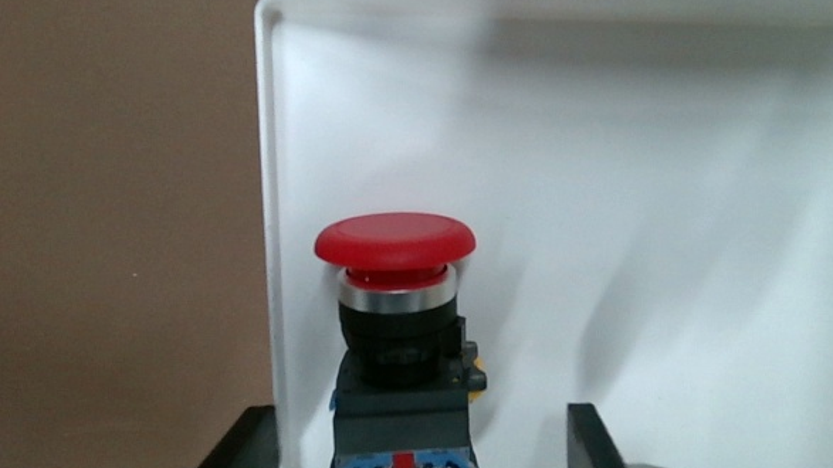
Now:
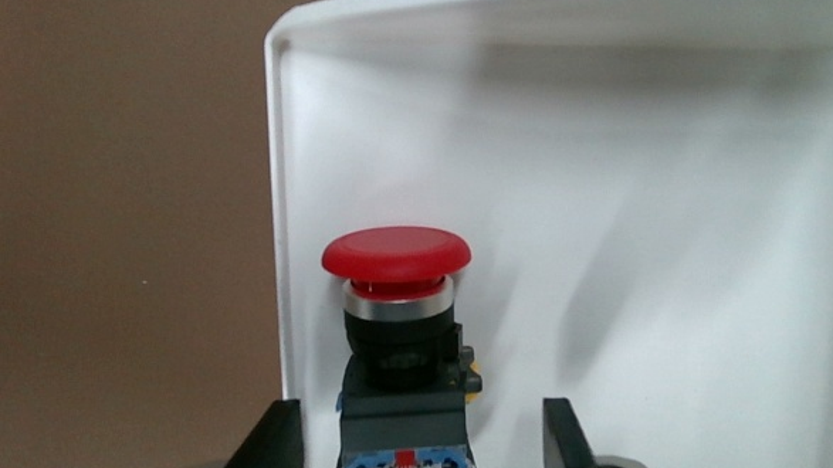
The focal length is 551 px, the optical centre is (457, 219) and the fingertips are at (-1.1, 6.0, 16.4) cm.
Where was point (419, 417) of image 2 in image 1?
[419, 417]
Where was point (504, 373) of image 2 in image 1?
[510, 371]
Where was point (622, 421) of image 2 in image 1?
[641, 428]
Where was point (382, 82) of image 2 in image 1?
[383, 58]
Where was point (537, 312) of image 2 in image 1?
[544, 306]
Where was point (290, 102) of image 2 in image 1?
[282, 79]
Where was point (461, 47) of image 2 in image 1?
[470, 19]
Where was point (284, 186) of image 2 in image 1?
[275, 168]
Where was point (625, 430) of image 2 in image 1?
[645, 438]
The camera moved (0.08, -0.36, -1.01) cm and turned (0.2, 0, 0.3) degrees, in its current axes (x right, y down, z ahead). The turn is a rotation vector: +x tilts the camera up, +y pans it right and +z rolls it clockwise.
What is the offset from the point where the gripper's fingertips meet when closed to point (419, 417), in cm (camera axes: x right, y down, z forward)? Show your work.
Same point in image 1: (419, 417)
Lens distortion: small
Without the rotation = (419, 417) rotated by (-0.2, 0, -0.3) degrees = (420, 419)
Shift in y = 419 - 417 = 2 px, too small to triangulate
Estimated depth ≈ 14.3 cm
Right of the camera = (x - centre x) · depth / focal length = (419 - 457) · 14.3 / 551 = -1.0 cm
Down from the camera = (y - centre y) · depth / focal length = (417 - 219) · 14.3 / 551 = 5.1 cm
From the fingertips = (right, down, depth) - fingertips = (-1.0, 5.1, 14.3) - (-1.1, 6.0, 16.4) = (0.1, -0.9, -2.1) cm
Between the fingers? maybe
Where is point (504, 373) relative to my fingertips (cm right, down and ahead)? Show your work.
Same point in image 1: (510, 371)
Lens distortion: small
Without the rotation = (510, 371) rotated by (-0.2, 0, -0.3) degrees = (511, 373)
Shift in x = 511 - 504 = 7 px, too small to triangulate
Estimated depth ≈ 18.0 cm
Right of the camera = (x - centre x) · depth / focal length = (504 - 457) · 18.0 / 551 = 1.5 cm
Down from the camera = (y - centre y) · depth / focal length = (373 - 219) · 18.0 / 551 = 5.0 cm
From the fingertips = (right, down, depth) - fingertips = (1.5, 5.0, 18.0) - (-1.1, 6.0, 16.4) = (2.6, -1.0, 1.6) cm
Between the fingers? no
